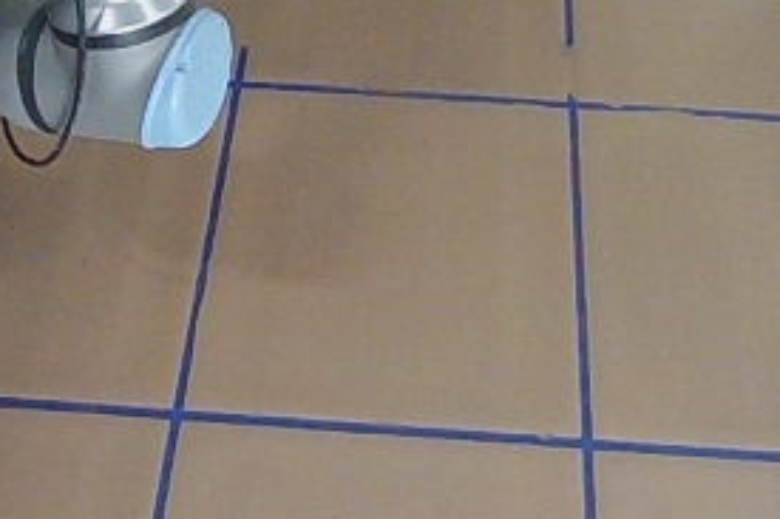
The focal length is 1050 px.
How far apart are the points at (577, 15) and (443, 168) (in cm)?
28.8
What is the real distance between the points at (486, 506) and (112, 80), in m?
0.521
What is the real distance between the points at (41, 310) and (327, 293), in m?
0.298
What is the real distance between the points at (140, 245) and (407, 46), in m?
0.403
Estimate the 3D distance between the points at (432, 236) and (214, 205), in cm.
24.3
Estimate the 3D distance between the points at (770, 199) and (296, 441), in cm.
58.2
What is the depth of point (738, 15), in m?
1.319
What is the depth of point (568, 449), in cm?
100.4
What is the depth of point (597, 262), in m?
1.119
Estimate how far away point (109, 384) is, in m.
1.041
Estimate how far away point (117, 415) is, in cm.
102.3
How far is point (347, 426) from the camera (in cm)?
101.6
